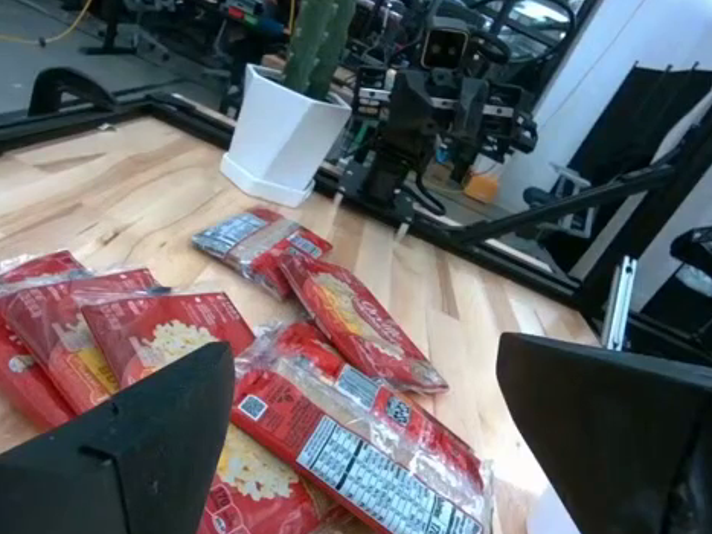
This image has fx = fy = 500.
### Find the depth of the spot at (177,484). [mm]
74 millimeters

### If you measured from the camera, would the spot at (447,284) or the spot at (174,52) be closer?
the spot at (447,284)

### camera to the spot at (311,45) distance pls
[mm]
614 millimeters

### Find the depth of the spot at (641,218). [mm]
768 millimeters

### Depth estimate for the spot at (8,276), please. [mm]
303 millimeters

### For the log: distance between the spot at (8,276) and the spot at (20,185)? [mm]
171 millimeters

